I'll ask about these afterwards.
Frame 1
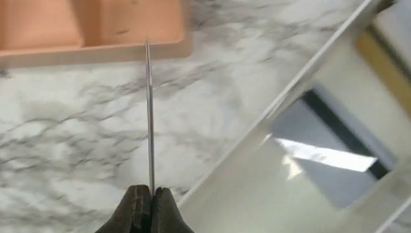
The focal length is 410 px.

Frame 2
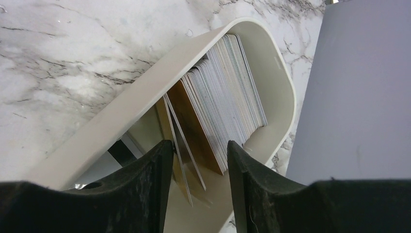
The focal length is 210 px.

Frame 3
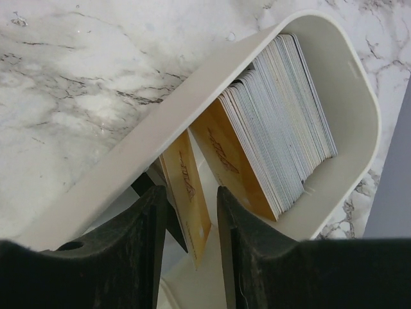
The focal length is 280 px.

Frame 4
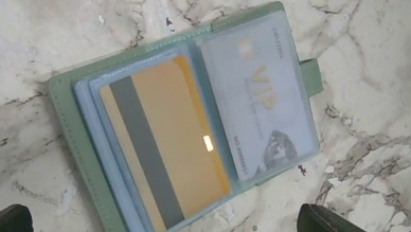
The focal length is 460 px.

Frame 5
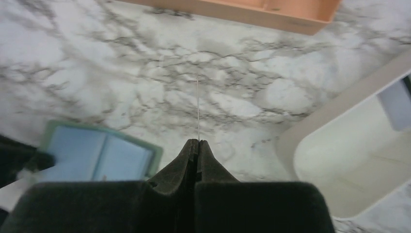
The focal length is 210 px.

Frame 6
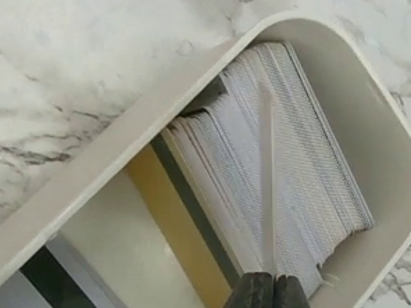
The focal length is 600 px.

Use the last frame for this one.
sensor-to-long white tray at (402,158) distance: 24 cm
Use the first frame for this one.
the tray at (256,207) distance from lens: 33 cm
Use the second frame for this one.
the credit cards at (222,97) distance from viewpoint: 16 cm
